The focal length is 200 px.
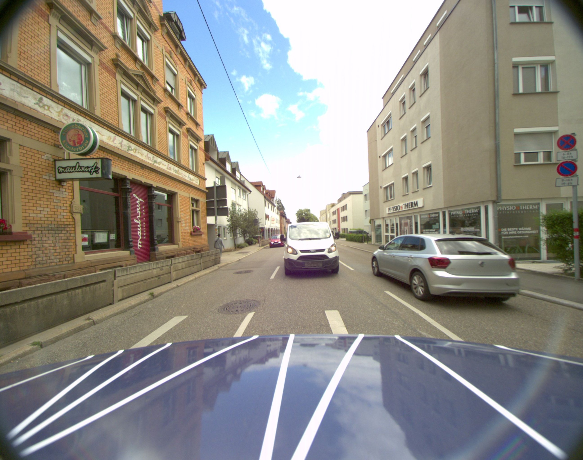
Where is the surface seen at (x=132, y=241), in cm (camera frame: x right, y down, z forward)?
(-603, 35, 772)

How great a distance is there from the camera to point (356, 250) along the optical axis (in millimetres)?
17422

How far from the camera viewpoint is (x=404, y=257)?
531 centimetres

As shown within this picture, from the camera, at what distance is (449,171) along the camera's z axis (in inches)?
402

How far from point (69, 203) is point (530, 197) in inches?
603

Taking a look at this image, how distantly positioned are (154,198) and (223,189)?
18.5ft

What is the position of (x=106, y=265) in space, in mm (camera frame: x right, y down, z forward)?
(-5763, 1031, 6339)

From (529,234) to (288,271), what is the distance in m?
9.66

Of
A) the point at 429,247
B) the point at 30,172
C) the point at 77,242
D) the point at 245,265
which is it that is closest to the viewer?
the point at 429,247

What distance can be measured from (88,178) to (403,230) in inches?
656

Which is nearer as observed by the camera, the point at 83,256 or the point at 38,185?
the point at 38,185

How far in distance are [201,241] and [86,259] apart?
6620mm

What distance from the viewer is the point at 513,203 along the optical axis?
8.09m

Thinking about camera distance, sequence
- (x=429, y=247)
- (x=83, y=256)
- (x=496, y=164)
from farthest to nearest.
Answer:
1. (x=496, y=164)
2. (x=83, y=256)
3. (x=429, y=247)

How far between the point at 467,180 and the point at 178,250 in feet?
45.6

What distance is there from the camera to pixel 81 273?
5614 millimetres

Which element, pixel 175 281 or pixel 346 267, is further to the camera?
pixel 346 267

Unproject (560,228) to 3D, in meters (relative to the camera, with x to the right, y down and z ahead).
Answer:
(7.31, -0.11, 5.59)

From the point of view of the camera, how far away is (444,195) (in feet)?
34.5

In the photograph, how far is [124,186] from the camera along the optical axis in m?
7.18

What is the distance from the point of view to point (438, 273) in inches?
149

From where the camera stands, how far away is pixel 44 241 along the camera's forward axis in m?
4.88

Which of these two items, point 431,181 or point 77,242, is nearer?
point 77,242
